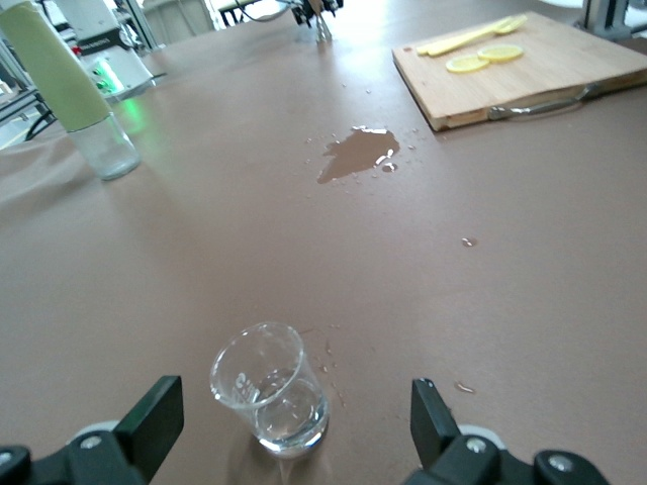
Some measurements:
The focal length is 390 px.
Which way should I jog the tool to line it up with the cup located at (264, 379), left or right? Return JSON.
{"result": "left"}

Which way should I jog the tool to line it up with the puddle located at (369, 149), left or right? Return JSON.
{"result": "right"}

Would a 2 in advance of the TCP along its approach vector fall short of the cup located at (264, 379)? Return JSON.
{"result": true}

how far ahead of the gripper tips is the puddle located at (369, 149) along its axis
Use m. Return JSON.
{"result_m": 0.315}

